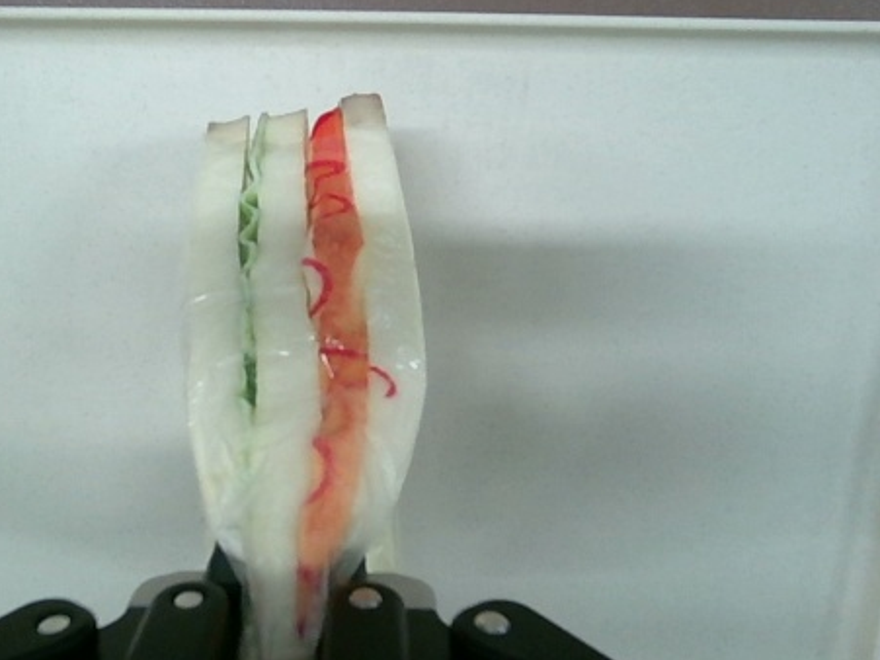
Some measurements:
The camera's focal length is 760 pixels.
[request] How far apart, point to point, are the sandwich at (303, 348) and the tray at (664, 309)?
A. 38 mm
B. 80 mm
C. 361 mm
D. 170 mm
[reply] D
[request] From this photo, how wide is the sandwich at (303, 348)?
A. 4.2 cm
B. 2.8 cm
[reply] A
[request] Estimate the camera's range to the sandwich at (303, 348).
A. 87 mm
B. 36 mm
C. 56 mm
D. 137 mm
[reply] D
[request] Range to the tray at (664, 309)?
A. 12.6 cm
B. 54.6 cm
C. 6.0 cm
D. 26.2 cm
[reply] D
